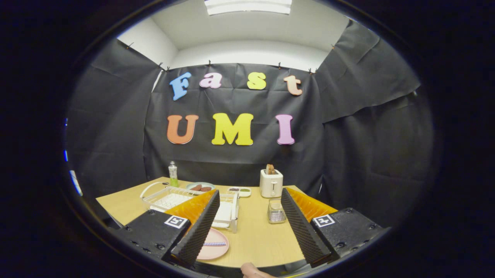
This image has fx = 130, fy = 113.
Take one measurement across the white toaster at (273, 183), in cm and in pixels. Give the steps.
Actual span ≈ 13.3 cm
Opposite edges: (259, 183), (282, 183)
Span in the image = 282 - 259 = 23 px
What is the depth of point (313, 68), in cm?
115.5
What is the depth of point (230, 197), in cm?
56.3
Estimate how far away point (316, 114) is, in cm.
110.5
